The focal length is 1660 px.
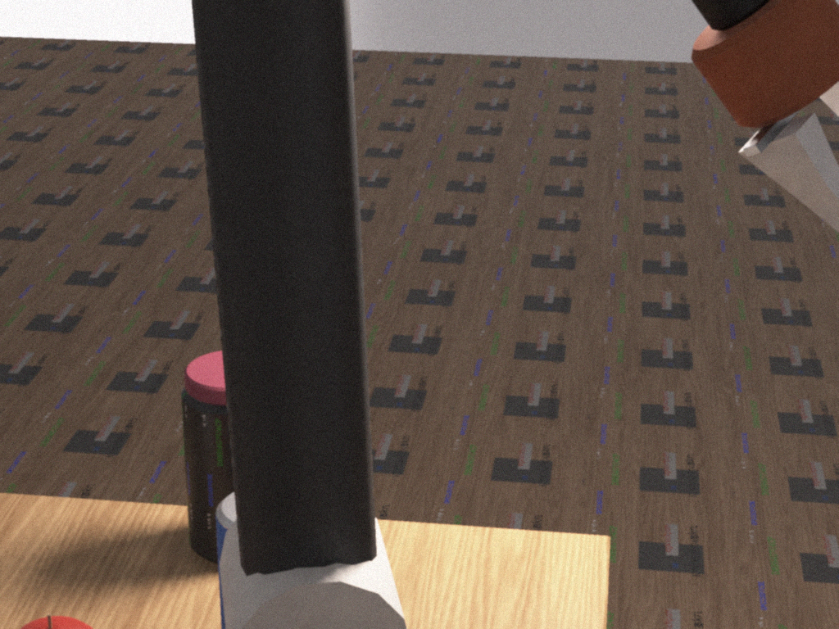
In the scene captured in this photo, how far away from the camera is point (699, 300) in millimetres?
3620

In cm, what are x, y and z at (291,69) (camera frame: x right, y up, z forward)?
(-6.3, 12.1, 81.8)

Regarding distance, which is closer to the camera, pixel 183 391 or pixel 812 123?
pixel 812 123

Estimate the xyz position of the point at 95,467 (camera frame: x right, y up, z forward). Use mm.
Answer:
(-566, -267, 2901)

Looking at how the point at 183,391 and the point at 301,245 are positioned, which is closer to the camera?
the point at 301,245

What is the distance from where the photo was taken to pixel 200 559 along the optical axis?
129.8 centimetres

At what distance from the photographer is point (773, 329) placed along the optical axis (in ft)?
11.411

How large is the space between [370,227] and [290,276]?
10.442 ft

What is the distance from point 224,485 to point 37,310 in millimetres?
2389

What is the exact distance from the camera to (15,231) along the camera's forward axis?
399.4 cm

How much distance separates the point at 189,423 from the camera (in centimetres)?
125.1

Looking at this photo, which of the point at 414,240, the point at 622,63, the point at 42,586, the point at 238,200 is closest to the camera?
the point at 238,200

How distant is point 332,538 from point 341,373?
0.328 ft

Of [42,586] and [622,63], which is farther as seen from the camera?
[622,63]

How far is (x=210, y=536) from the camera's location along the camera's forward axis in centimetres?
127.8

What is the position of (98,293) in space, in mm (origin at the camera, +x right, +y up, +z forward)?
(-702, 46, 3636)

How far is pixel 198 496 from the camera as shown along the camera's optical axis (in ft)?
4.167

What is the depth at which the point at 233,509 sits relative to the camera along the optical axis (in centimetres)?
112.6

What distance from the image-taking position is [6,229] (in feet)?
13.137

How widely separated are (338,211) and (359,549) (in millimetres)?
204

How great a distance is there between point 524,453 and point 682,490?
294 millimetres

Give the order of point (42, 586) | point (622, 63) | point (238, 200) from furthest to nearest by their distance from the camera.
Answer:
point (622, 63) → point (42, 586) → point (238, 200)

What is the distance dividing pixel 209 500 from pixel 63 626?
0.649 feet
